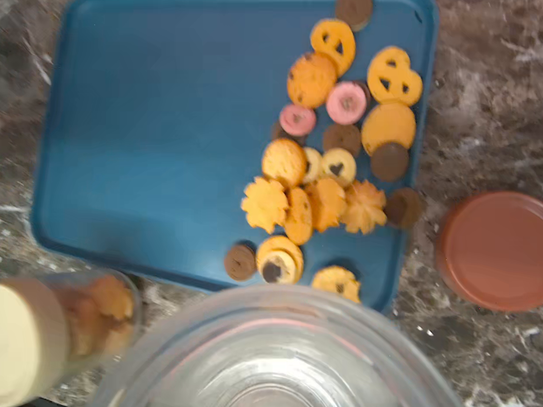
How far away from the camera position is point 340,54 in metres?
0.264

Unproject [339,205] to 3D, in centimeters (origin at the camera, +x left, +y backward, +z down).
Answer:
(-5.3, -22.7, 0.2)

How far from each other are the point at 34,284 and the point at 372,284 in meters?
0.254

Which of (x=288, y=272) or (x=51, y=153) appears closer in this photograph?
(x=288, y=272)

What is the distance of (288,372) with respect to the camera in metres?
0.062

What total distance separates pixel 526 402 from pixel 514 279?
90mm

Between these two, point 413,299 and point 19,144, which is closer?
point 413,299

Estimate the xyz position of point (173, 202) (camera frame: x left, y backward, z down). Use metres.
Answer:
(0.097, -0.288, 0.000)

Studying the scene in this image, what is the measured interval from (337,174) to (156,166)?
0.584ft

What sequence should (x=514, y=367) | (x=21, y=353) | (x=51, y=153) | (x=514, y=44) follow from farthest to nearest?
(x=51, y=153), (x=514, y=44), (x=514, y=367), (x=21, y=353)

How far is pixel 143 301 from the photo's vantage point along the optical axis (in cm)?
29.0

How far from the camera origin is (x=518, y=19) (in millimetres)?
246

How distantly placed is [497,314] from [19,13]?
0.580 m

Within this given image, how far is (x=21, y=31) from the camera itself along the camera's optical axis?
362 mm

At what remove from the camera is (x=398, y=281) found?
0.229m

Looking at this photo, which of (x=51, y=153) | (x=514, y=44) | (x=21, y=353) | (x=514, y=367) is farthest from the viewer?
(x=51, y=153)

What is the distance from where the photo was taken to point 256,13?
0.292 m

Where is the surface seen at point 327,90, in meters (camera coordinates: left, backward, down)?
(-0.047, -0.253, -0.087)

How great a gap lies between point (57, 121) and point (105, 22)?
11.5 centimetres

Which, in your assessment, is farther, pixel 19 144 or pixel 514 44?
pixel 19 144

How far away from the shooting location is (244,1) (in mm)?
296

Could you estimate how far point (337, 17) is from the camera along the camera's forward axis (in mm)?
266

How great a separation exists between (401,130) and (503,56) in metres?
0.098
